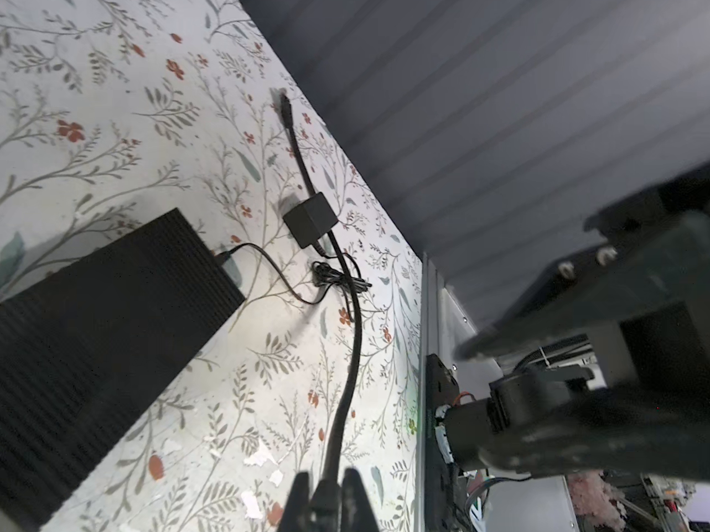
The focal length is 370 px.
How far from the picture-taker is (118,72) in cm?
25.0

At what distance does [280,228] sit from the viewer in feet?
1.099

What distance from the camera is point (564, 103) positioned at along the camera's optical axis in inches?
20.08

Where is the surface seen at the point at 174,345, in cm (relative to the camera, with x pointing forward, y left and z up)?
(17.5, 8.9, -3.7)

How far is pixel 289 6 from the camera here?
1.610 ft

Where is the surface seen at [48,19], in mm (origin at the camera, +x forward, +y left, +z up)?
(221, 190, 143)

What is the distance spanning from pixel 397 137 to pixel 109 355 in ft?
1.609

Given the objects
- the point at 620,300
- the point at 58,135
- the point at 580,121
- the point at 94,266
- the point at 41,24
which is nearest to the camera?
the point at 620,300

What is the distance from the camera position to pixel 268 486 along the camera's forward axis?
0.217m

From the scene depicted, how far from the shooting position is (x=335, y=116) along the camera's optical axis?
0.556 m

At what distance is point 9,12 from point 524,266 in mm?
664

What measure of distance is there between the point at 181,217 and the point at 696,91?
600 millimetres

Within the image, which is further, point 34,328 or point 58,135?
point 58,135

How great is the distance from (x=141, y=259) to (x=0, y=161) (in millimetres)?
78

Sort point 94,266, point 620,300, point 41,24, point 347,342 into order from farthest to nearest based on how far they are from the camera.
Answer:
point 347,342
point 41,24
point 94,266
point 620,300

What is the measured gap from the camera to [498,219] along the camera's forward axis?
0.609 m

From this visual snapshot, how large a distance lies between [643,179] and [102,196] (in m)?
0.640

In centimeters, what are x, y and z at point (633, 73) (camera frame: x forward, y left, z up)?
(48.4, -33.0, 21.4)

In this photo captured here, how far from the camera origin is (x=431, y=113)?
0.537 meters

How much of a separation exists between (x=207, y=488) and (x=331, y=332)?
16.6 centimetres

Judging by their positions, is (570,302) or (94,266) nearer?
(570,302)

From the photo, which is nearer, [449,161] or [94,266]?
[94,266]

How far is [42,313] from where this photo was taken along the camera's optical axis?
13.4 cm
